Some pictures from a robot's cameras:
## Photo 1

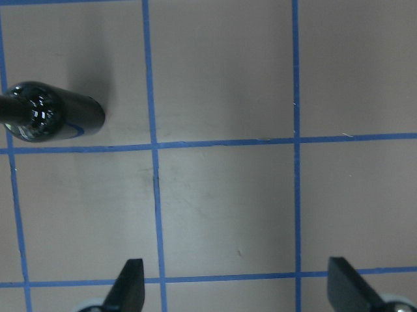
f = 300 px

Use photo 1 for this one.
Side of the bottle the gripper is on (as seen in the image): right
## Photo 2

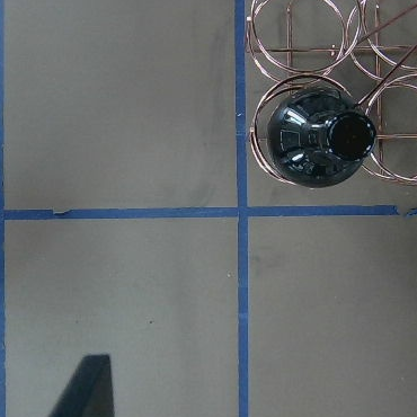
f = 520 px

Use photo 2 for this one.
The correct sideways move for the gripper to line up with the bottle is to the right.
